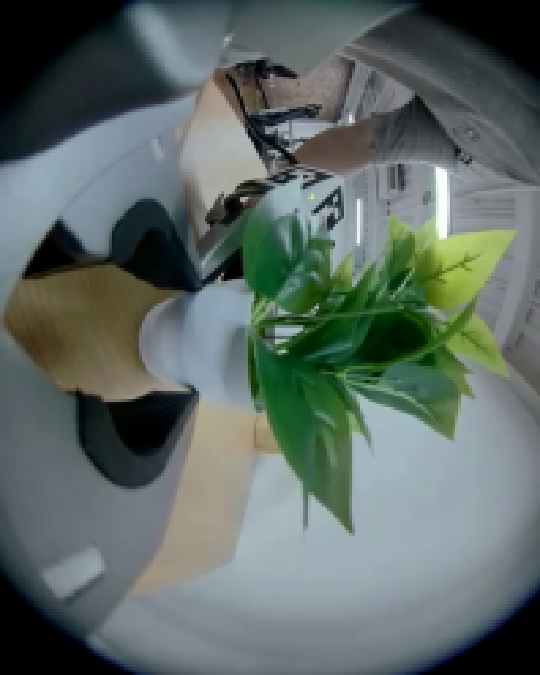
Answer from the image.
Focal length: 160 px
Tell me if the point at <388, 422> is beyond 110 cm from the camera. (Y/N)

N

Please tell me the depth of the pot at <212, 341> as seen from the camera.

7.4 cm

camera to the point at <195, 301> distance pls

8.5 cm

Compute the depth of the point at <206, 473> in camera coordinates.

20.5 cm

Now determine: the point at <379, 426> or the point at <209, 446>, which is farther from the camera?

the point at <379, 426>

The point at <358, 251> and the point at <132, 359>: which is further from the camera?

the point at <358, 251>

